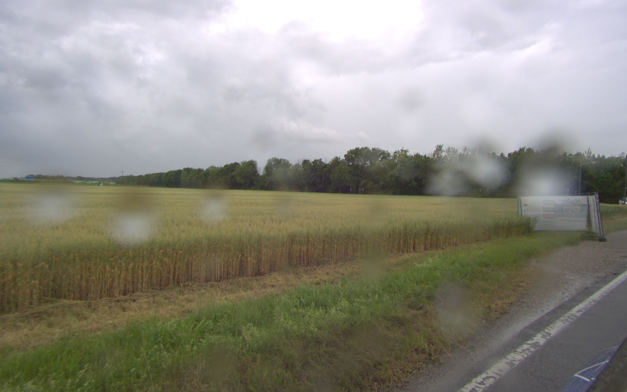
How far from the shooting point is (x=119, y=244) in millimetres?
6001

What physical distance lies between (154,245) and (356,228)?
18.2 ft

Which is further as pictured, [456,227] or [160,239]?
[456,227]

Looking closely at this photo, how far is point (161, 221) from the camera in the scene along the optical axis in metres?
8.67

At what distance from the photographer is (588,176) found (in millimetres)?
74950

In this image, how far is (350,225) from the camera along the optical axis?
992 centimetres

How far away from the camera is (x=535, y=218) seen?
61.2 feet

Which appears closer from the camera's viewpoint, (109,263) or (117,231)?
(109,263)

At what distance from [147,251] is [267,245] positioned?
2.61 meters

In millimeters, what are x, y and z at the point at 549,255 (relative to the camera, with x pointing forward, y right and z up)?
(10161, 6595, -1596)

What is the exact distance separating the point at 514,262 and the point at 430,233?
12.6 ft

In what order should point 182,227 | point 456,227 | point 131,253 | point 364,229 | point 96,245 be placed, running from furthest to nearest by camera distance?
point 456,227
point 364,229
point 182,227
point 131,253
point 96,245

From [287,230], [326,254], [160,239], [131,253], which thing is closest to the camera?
[131,253]

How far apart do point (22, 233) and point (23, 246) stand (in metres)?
1.71

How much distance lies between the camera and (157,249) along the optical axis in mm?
6255

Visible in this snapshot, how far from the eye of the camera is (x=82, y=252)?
18.7ft

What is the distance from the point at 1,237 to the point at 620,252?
50.2ft

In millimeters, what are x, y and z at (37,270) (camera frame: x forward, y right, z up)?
(5308, -4249, -1100)

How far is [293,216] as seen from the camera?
39.2ft

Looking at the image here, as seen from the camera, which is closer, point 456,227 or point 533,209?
point 456,227

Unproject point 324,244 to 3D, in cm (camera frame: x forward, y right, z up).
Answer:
(930, 29, -121)

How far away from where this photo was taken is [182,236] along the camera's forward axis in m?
6.82

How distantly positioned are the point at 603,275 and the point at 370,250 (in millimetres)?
5127
